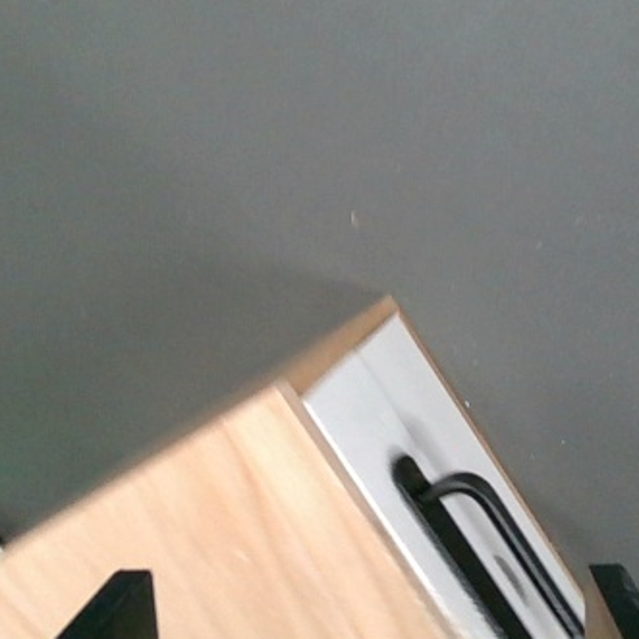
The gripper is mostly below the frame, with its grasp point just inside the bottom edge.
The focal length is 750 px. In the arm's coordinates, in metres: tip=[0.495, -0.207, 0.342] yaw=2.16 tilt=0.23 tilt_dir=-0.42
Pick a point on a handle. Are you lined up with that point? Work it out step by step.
Handle: at (493, 587)
Where the gripper would land: (507, 318)
Gap right in the picture ≈ 0.006 m
Gap up in the picture ≈ -0.110 m
Picture right, in the arm's axes = (cos(yaw), sin(yaw)) = (cos(2.16), sin(2.16)) = (-0.556, 0.831)
Picture up, in the arm's axes = (-sin(yaw), cos(yaw)) = (-0.831, -0.556)
Move = gap right · picture right + gap up · picture up = 0.006 · (-0.556, 0.831) + (-0.110) · (-0.831, -0.556) = (0.088, 0.066) m
Target = tip + move = (0.495, -0.207) + (0.088, 0.066) = (0.583, -0.141) m
Length of the move = √(0.088² + 0.066²) = 0.110 m
Lined up (within 0.02 m)? 0.110 ≥ 0.02, so no
